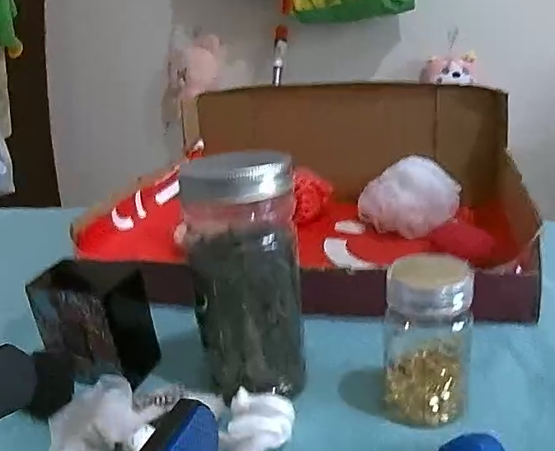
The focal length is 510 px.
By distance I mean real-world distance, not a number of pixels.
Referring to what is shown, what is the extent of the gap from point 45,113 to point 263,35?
89.9 centimetres

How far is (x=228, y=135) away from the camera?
0.604m

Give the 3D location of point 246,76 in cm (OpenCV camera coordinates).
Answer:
(-10.7, -44.8, 150.4)

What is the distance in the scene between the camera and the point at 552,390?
239mm

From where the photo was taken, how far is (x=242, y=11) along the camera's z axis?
144.5 centimetres

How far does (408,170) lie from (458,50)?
3.243 ft

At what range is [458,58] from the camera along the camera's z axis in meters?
1.281

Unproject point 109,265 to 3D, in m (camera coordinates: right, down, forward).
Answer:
(-0.105, 0.023, 0.302)

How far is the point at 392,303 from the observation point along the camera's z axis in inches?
8.87

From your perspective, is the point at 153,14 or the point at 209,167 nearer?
the point at 209,167

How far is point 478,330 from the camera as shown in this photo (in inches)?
12.21

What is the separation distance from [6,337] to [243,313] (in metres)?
0.240

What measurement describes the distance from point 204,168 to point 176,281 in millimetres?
152

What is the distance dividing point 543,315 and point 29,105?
5.946 feet

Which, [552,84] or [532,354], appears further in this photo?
[552,84]

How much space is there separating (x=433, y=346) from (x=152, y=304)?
0.242 metres

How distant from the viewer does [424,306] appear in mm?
213

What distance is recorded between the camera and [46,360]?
0.274 m

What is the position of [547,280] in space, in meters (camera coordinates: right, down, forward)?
(0.215, 0.043, 0.367)

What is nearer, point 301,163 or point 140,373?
point 140,373

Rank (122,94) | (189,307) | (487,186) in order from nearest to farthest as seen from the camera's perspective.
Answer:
(189,307)
(487,186)
(122,94)

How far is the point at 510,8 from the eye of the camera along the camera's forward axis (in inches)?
47.14

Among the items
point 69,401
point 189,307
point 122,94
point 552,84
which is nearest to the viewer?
point 69,401
